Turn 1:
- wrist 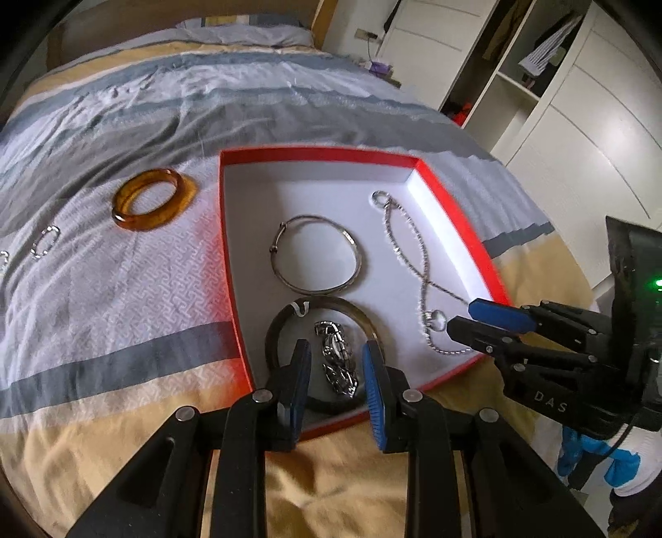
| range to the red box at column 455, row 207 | 218 mm |
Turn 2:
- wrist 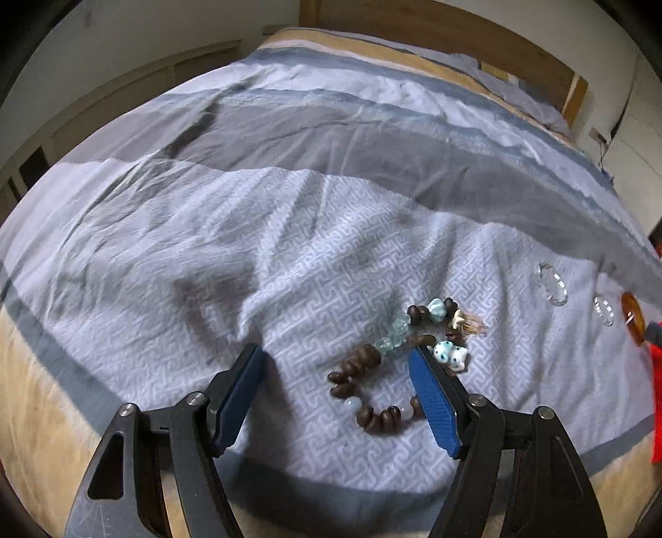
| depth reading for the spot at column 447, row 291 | 133 mm |
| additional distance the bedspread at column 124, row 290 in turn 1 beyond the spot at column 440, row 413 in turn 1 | 63 mm |
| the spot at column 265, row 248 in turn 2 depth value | 135 mm |
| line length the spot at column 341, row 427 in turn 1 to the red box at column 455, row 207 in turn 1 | 210 mm |
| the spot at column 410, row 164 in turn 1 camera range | 248 mm |
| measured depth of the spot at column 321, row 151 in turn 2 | 197 mm |
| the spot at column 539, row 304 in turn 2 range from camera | 135 mm |
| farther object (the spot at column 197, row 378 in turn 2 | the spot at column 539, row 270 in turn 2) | the spot at column 539, row 270 in turn 2 |
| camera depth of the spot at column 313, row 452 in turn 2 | 81 mm |
